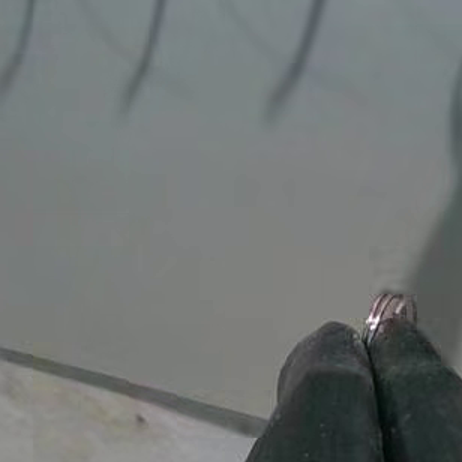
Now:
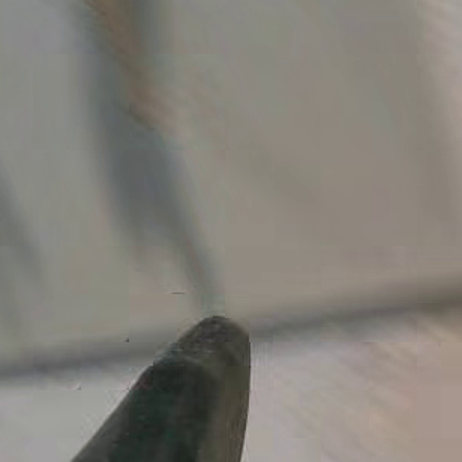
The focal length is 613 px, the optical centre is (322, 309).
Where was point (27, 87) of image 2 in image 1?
[363, 262]
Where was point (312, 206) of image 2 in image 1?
out of view
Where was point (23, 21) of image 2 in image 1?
[388, 223]
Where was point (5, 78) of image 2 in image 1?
[349, 248]
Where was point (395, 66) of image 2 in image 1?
out of view
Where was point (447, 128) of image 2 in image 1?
out of view
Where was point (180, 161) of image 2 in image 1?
[456, 360]
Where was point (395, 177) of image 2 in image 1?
out of view
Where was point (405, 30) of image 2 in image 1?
out of view
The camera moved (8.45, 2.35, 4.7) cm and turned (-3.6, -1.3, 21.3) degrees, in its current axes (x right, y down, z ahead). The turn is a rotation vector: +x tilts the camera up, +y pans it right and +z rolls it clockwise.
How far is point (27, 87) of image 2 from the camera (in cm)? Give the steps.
Same point in image 1: (363, 262)
Lens distortion: small
With the camera's turn undone = (363, 262) rotated by (3.6, 1.3, -21.3) degrees = (350, 209)
Parallax in x = 350 − 27 = 323 px
Pixels from centre = 350 − 322 = 28 px
Depth = (focal length × move right − pixels from centre × move ahead) / parallax = (613 × 8.45 − 28 × 4.7) / 323 = (5179.85 − 131.6) / 323 = 5048.25 / 323 = 15.6 cm
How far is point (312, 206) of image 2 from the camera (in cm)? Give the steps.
Same point in image 1: out of view, so can't triangulate
Depth by eye ≈ 14.8 cm
